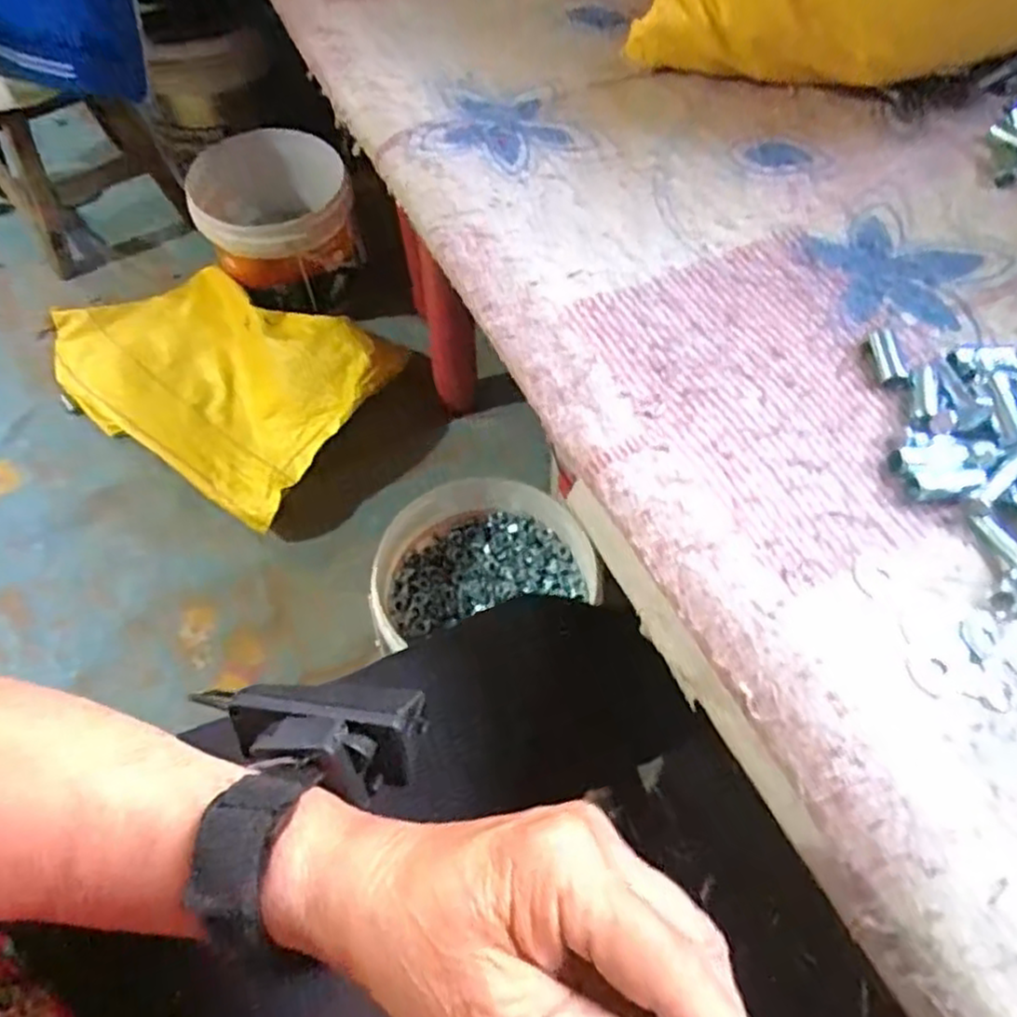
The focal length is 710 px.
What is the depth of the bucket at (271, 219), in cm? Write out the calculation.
Edge pixels: (187, 204), (353, 204)
Physical span ≈ 23.2 cm
Apparent span = 353 - 187 = 166 px
Depth = focal length · physical span / apparent span = 710 · 23.2 / 166 = 99.2 cm
